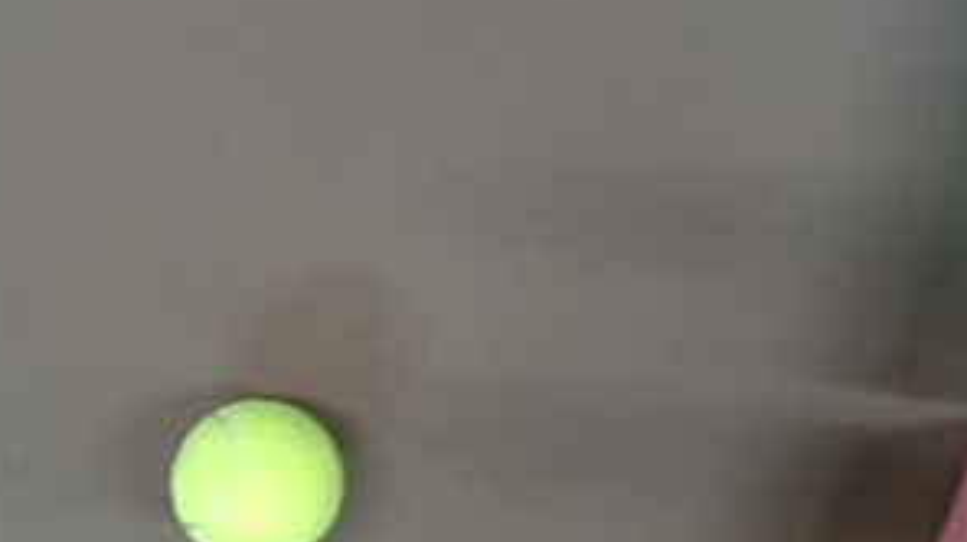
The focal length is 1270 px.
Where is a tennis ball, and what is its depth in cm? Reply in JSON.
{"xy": [259, 455], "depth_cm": 42.9}
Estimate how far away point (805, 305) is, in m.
0.468
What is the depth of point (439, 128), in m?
0.436
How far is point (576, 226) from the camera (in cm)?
45.2
